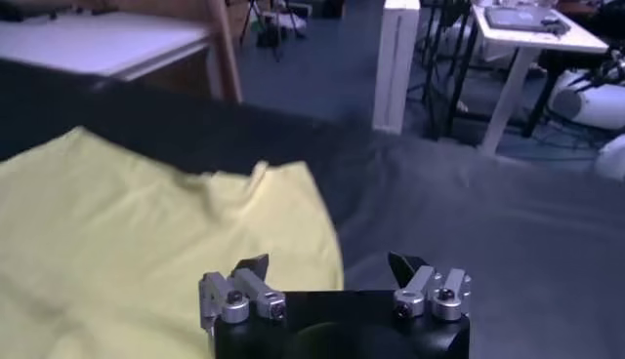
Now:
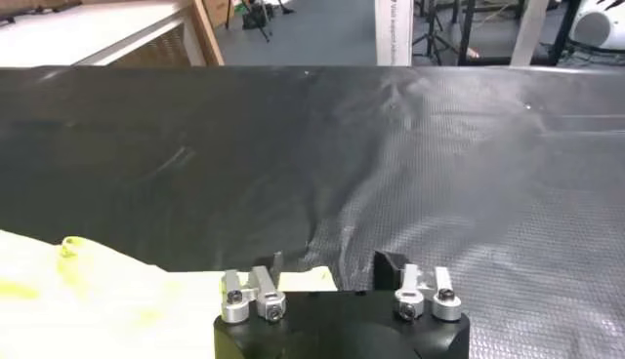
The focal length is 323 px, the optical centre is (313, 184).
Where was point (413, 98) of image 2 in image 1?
[392, 162]
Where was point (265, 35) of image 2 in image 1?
[276, 56]
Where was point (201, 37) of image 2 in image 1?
[222, 61]
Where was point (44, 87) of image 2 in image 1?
[92, 96]
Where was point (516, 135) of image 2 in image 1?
[456, 204]
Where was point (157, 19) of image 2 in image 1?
[187, 41]
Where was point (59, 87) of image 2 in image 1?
[106, 98]
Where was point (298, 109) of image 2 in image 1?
[304, 156]
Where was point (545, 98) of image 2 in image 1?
[484, 178]
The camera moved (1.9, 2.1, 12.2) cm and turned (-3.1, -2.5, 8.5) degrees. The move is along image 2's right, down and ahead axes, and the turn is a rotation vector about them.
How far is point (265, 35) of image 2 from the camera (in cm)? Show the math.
Match in image 1: (276, 56)
Lens distortion: small
Corrected for the turn = (276, 56) rotated by (3.1, 2.5, -8.5) degrees = (269, 42)
Shift in y = 42 − 35 = 7 px, too small to triangulate
Depth by eye ≈ 315.0 cm
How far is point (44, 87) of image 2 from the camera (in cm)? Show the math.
Match in image 1: (92, 96)
Lens distortion: small
Corrected for the turn = (92, 96) rotated by (3.1, 2.5, -8.5) degrees = (98, 112)
Shift in x = 98 − 44 = 54 px
Pixels from centre = 98 − 313 = -215 px
Depth = (focal length × move right − pixels from centre × move ahead) / shift = (323 × 1.9 − (-215) × 12.2) / 54 = (613.7 − (-2623)) / 54 = 3236.7 / 54 = 59.9 cm
